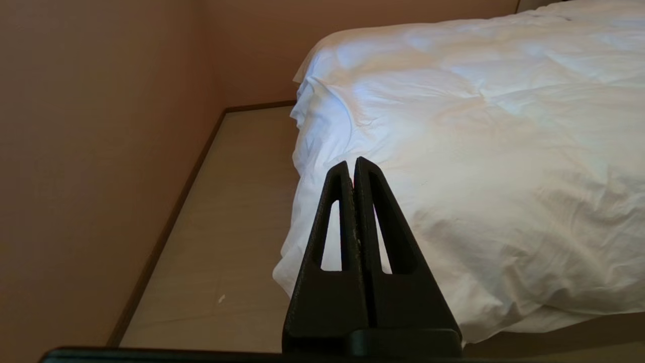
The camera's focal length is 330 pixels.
Pixel (248, 269) is at a depth of 117.6 centimeters.
Taking depth into account, pixel (582, 204) and pixel (103, 321) are 115.6 centimeters apart.
The depth at pixel (277, 39) is 240.0 centimeters.
In this image, the depth of pixel (215, 18) is roughly 227.1 centimeters.
The z-distance from the camera to pixel (470, 146) is 56.6 centimeters.
